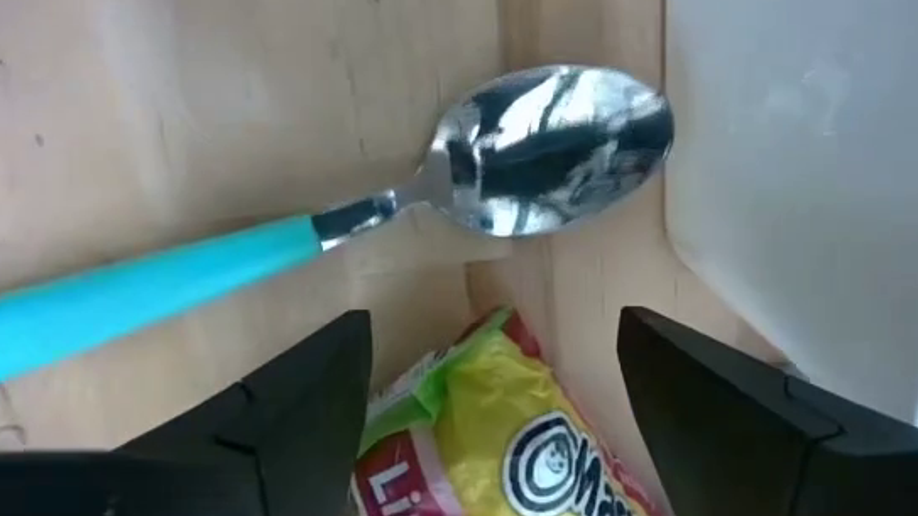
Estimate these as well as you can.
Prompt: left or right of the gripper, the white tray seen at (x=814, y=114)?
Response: right

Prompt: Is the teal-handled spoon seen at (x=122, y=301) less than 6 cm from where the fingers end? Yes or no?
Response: No.

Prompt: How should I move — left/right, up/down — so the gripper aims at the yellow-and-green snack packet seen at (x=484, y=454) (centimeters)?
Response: left by 0.5, down by 2.3

